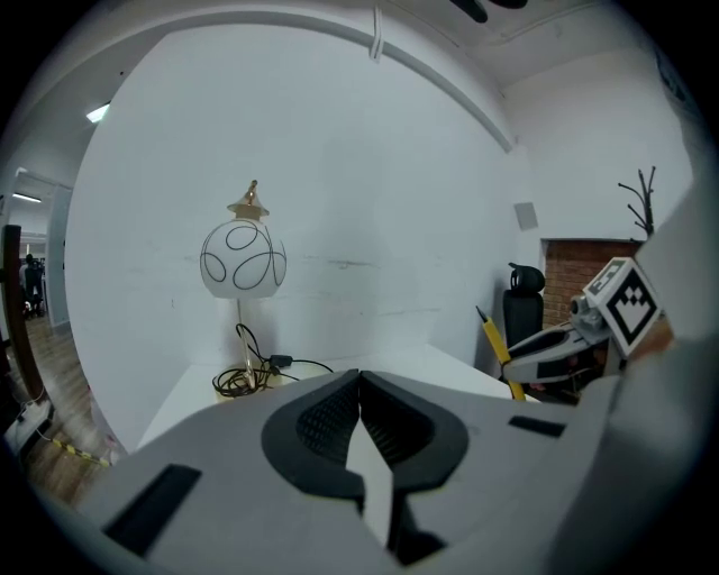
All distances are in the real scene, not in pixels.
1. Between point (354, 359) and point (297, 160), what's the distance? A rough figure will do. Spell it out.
six hundred five millimetres
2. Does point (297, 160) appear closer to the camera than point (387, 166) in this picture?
yep
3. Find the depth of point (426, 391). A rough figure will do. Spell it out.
seventy-six millimetres
